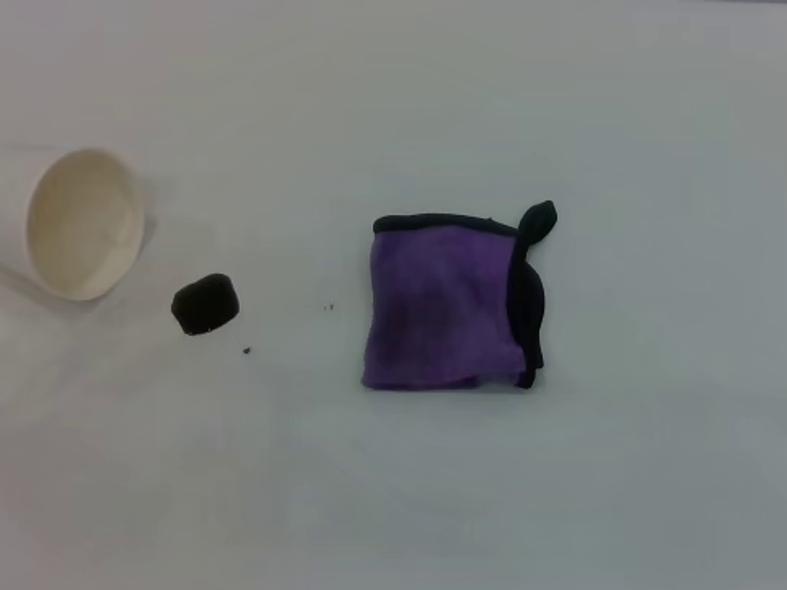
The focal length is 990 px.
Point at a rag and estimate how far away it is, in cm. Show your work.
Location: (453, 307)
Endpoints: (373, 289), (545, 300)
Size in pixels = sqrt((545 - 373)**2 + (300 - 289)**2) = 172 px
Real size ~ 10.4 cm
Depth = focal length * real size / size in pixels = 990 * 10.4 / 172 = 59.9 cm
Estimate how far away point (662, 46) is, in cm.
71.8
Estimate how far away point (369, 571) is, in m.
0.509
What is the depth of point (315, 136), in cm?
67.7
